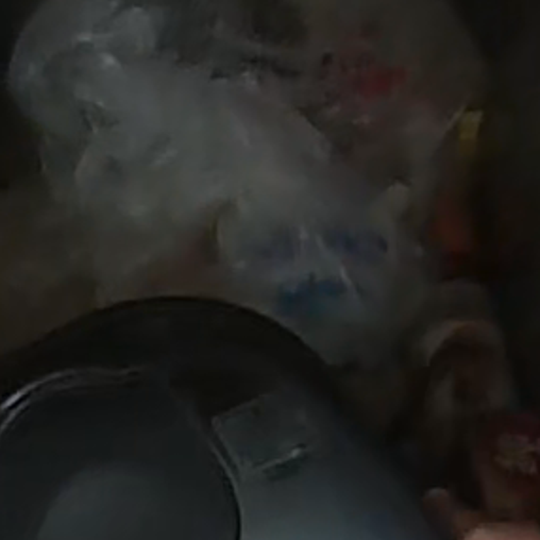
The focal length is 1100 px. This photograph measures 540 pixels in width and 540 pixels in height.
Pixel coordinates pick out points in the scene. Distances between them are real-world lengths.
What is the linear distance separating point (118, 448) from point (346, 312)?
0.987 feet

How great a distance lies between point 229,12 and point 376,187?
0.23 meters

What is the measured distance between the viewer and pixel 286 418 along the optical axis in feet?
1.55

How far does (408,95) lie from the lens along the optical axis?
78.8 cm

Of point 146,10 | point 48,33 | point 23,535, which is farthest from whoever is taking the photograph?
point 48,33

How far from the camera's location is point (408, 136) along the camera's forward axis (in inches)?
31.52

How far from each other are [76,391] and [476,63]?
42.2cm

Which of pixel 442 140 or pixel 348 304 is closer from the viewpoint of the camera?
pixel 348 304

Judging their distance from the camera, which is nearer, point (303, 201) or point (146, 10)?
point (146, 10)

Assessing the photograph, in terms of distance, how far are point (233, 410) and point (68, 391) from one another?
0.240 ft

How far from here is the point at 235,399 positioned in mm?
471

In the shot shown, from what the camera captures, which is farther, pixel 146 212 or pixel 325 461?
pixel 146 212

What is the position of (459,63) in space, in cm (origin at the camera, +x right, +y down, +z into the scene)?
(13.0, -14.1, 77.4)

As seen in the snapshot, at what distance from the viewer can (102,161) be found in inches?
30.30

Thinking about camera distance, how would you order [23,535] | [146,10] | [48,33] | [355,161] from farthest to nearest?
1. [355,161]
2. [48,33]
3. [146,10]
4. [23,535]

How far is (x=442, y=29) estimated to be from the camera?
0.76 meters

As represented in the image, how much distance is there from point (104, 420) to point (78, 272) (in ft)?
1.15

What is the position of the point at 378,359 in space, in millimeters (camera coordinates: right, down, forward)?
(76, 63, 772)

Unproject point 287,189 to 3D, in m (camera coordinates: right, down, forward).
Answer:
(0.012, -0.053, 0.742)

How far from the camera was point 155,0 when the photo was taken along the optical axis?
0.65 meters

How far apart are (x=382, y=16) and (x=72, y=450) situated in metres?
0.42

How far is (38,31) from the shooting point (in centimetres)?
72.6

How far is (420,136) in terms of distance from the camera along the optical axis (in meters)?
0.80
